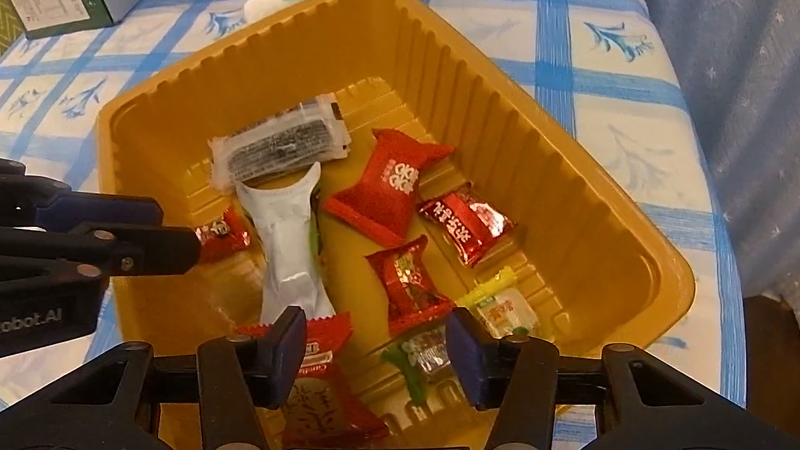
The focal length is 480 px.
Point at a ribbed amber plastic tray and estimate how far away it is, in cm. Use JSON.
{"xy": [600, 276], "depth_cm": 19.0}
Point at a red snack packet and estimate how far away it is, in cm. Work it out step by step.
Pixel: (378, 207)
Edge pixels: (358, 230), (410, 137)
Size in the image = sqrt((410 - 358)^2 + (230 - 137)^2) = 107 px
True size ≈ 5.8 cm
Depth = focal length * true size / size in the image = 480 * 5.8 / 107 = 26.0 cm
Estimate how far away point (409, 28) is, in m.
0.27
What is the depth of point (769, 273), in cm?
74.4
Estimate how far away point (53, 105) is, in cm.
39.9
